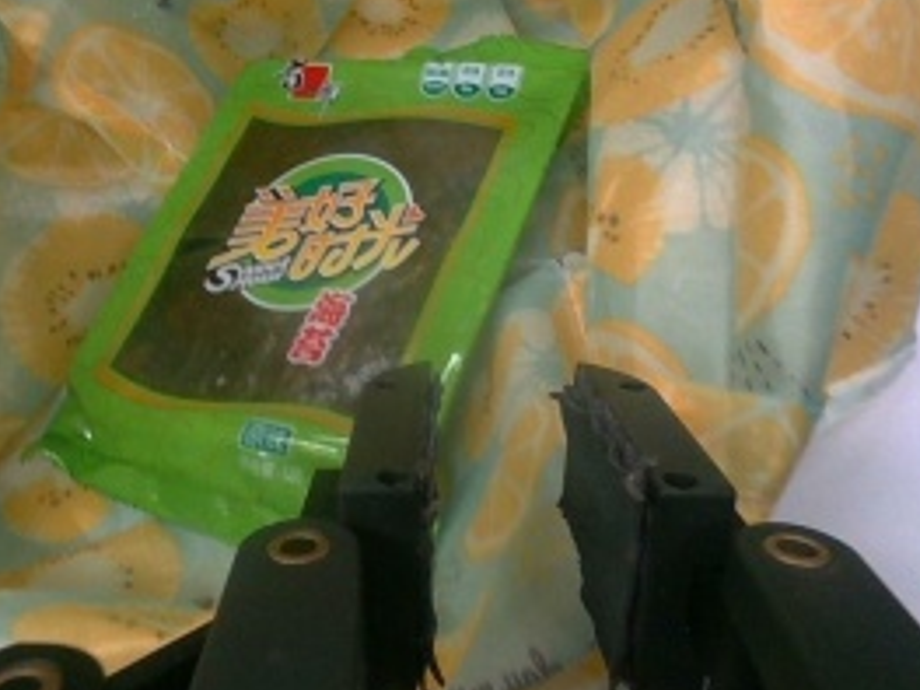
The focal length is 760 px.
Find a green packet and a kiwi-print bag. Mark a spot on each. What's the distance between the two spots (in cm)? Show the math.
Green packet: at (316, 271), depth ≈ 18.9 cm
Kiwi-print bag: at (36, 127), depth ≈ 19.5 cm
Offset in the image plane ≈ 8.3 cm
Depth offset = 19.5 - 18.9 = 0.6 cm
Straight-line distance = √(offset in the image plane² + depth offset²) = √(8.3² + 0.6²) = 8.3 cm
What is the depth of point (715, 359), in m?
0.121
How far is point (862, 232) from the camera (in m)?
0.116
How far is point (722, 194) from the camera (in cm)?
13.5
